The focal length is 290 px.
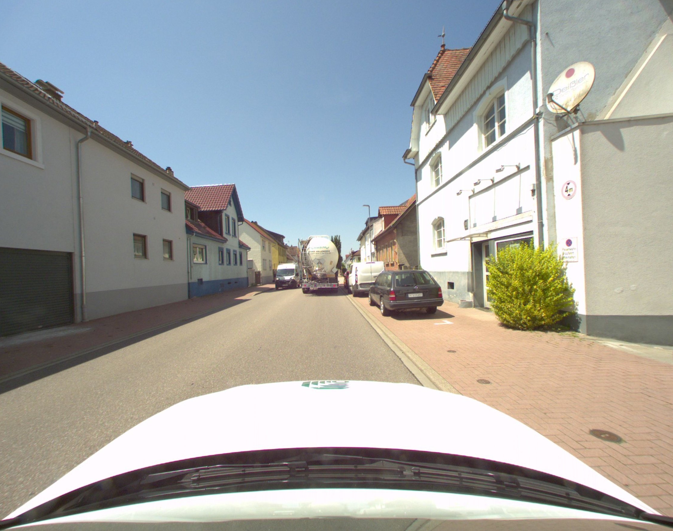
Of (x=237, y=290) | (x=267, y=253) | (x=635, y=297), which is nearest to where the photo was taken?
(x=635, y=297)

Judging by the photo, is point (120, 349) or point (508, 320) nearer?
point (120, 349)

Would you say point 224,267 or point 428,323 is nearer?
point 428,323

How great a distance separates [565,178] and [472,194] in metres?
3.73

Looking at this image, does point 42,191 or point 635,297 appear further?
point 42,191

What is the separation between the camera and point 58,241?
8964 millimetres

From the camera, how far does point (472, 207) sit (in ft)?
33.9

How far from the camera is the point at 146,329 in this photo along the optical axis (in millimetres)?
8453

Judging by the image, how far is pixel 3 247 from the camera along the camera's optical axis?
7.41 metres

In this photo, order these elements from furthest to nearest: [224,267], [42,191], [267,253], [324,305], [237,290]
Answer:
[267,253], [237,290], [224,267], [324,305], [42,191]

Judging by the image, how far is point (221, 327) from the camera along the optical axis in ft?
27.3

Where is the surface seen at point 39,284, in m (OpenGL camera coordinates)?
(-9.08, -0.57, -8.42)

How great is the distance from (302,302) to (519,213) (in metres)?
9.72

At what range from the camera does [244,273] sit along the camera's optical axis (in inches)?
1214

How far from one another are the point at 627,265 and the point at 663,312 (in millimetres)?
1122

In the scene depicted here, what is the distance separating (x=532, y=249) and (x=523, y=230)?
71 centimetres

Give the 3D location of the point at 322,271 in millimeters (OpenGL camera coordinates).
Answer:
(-941, -381, -18083)

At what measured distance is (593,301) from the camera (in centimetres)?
621

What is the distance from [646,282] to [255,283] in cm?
3379

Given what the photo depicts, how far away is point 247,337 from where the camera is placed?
267 inches

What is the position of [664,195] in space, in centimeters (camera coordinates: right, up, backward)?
(645, 136, -614)

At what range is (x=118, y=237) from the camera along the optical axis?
38.2 ft

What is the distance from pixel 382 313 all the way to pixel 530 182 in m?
5.30
